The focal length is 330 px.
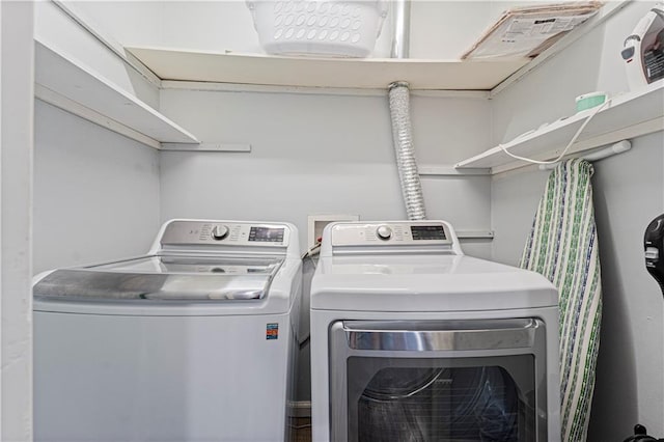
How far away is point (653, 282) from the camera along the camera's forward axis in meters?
0.97

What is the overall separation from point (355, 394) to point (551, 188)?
106 cm

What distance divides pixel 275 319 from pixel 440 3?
2.00 metres

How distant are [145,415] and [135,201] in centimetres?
106

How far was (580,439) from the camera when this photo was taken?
3.43ft

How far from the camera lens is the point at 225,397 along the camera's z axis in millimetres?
816

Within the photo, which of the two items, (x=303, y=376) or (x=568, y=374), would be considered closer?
(x=568, y=374)

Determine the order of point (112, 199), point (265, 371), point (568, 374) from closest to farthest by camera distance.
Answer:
point (265, 371) → point (568, 374) → point (112, 199)

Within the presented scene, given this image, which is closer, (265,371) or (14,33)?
(14,33)

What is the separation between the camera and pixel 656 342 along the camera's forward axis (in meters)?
0.97

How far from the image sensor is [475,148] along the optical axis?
192cm

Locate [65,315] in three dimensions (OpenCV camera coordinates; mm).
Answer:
(-654, 233, 811)

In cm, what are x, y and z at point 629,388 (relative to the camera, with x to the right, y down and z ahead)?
(95, 54, 106)

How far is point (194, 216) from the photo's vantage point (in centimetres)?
182

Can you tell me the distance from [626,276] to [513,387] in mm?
574

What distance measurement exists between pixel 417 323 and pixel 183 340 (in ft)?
1.90

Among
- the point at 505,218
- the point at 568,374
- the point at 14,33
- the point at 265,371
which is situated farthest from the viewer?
the point at 505,218

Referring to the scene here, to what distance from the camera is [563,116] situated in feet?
4.28

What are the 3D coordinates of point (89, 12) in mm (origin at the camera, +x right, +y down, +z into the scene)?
(-886, -761, 1206)

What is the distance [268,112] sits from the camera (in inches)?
72.4

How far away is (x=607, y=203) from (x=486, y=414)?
814mm

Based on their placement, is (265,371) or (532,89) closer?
(265,371)

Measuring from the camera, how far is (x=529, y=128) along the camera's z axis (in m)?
1.55
